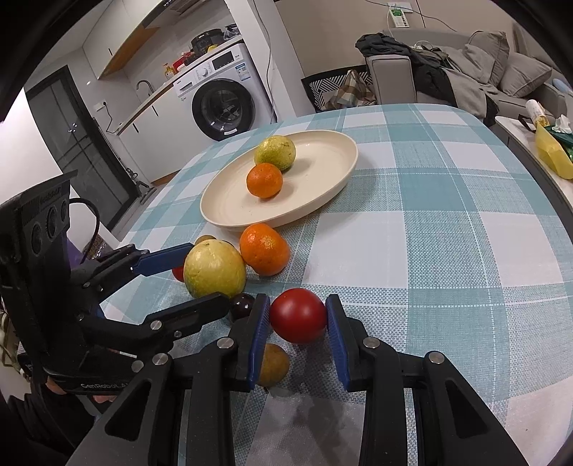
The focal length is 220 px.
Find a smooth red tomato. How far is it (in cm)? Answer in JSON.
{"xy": [297, 314], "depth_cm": 10.8}
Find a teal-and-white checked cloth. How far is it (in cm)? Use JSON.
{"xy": [452, 256], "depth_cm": 13.0}
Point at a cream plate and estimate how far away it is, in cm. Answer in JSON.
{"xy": [327, 156], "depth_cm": 26.1}
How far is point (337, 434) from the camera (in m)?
0.086
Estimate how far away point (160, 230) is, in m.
0.307
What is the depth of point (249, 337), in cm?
8.4
